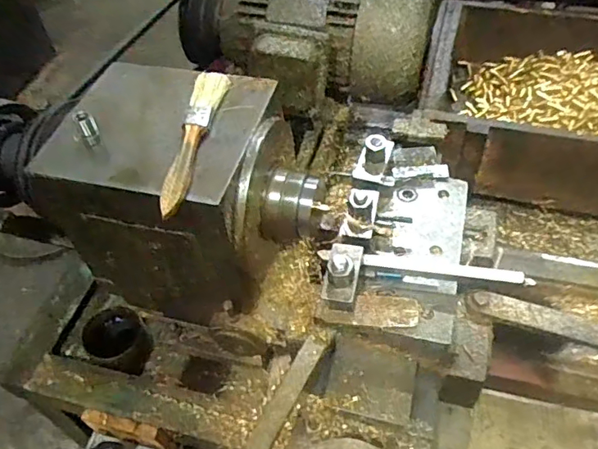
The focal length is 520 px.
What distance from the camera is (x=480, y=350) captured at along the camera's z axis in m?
0.466

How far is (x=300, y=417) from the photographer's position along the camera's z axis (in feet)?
1.449

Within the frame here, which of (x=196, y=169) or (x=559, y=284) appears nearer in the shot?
(x=196, y=169)

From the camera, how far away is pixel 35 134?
0.476 m

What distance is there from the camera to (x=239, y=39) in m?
0.716

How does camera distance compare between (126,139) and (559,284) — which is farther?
(559,284)

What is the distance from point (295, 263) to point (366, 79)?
282 millimetres

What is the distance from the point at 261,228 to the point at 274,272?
111 millimetres

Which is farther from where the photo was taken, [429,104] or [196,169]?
[429,104]

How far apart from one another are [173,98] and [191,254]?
0.146m

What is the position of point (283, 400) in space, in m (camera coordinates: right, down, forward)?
(-0.013, 0.140, 0.415)

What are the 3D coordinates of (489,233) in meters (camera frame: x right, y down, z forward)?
(0.198, 0.009, 0.541)

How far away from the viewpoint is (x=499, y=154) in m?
0.684

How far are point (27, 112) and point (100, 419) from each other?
356 mm

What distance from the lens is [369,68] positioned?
2.251 feet

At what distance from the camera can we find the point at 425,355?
45.2 cm

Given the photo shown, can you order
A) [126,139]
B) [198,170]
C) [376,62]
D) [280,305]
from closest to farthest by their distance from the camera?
1. [198,170]
2. [126,139]
3. [280,305]
4. [376,62]

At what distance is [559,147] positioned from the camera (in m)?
0.659

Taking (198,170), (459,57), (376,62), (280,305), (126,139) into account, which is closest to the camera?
(198,170)

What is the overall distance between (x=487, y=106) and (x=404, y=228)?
1.460 feet

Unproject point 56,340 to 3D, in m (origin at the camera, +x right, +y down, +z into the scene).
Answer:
(-0.319, 0.153, 0.685)

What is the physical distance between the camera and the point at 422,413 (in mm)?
437

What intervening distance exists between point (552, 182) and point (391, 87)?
249mm
